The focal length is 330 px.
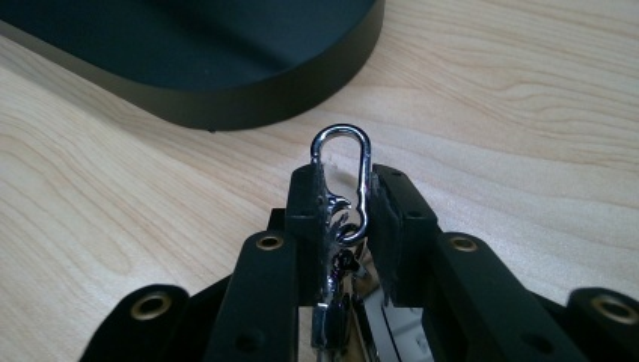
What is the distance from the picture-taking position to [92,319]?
4.86 inches

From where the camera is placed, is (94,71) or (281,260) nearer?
(281,260)

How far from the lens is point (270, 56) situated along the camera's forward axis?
165 millimetres

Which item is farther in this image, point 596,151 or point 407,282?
point 596,151

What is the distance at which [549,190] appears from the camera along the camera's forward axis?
129 mm

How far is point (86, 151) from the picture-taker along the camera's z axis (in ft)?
0.505

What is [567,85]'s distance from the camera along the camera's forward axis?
0.484ft

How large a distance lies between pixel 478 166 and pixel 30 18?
259 millimetres

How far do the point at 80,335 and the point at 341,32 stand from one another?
174 millimetres

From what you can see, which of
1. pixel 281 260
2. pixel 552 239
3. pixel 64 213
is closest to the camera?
pixel 281 260

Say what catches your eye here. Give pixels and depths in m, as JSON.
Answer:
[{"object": "silver carabiner clip", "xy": [344, 177], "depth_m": 0.127}]

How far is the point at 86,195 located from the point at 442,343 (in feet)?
0.501

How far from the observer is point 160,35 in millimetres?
178

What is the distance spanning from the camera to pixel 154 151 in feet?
0.495

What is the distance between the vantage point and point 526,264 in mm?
119

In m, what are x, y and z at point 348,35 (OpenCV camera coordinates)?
(0.012, -0.058, 0.131)

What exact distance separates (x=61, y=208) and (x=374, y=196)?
13.9 cm

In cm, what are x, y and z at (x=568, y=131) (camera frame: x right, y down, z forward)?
(10.6, -2.1, 13.8)
